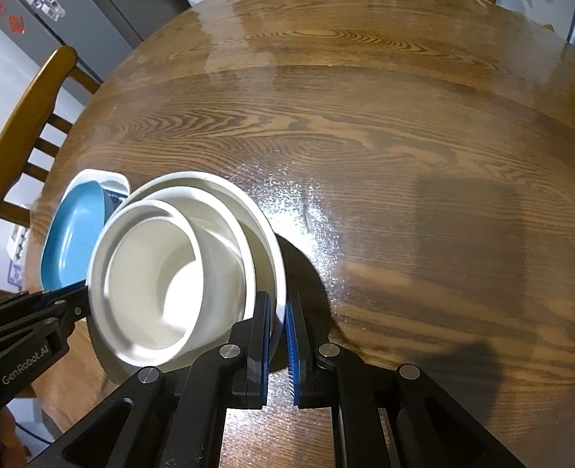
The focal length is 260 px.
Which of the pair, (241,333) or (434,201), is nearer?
(241,333)

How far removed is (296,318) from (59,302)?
0.446 ft

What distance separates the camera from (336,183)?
0.18 meters

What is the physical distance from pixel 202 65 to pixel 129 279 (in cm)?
28.0

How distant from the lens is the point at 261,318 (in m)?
0.10

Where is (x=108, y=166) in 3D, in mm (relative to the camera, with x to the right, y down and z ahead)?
(-218, -83, 260)

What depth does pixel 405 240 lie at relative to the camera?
6.25 inches

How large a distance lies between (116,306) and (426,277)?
0.19 m

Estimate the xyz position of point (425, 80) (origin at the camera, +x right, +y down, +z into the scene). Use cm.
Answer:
(13.2, -14.2, 19.2)

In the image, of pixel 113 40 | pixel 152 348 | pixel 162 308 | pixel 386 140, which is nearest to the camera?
pixel 152 348

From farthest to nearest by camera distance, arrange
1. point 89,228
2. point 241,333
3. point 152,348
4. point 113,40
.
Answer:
point 113,40 → point 89,228 → point 152,348 → point 241,333

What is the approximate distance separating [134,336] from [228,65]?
0.29 meters

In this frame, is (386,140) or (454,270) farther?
(386,140)

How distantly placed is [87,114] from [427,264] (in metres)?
0.54

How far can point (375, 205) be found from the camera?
0.559 feet

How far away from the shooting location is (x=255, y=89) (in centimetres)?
23.3

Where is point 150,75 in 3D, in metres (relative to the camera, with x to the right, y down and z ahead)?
(-0.204, -0.242, 0.307)

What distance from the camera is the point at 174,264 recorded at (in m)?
0.15

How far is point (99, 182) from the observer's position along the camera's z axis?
0.20 metres

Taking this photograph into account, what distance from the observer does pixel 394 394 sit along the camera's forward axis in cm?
6.4

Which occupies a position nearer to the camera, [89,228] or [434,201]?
[434,201]

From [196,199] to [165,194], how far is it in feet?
0.08

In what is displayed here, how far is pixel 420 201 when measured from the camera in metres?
0.16
